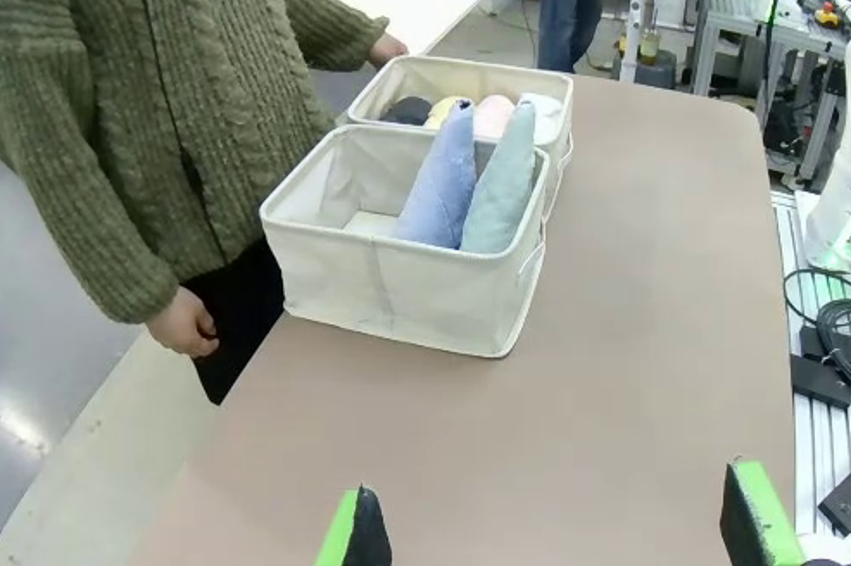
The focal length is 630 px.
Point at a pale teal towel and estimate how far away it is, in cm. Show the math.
Position in the image: (501, 182)
Edges: (483, 170), (533, 190)
Apparent size = √((533 − 483)² + (190 − 170)²) = 54 px
Actual size ≈ 5.8 cm
Distance = focal length × actual size / apparent size = 630 × 5.8 / 54 = 67.7 cm
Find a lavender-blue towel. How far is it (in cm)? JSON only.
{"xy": [439, 178], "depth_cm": 68.1}
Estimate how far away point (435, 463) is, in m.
0.583
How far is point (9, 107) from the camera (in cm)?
43.8
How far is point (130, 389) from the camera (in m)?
1.712
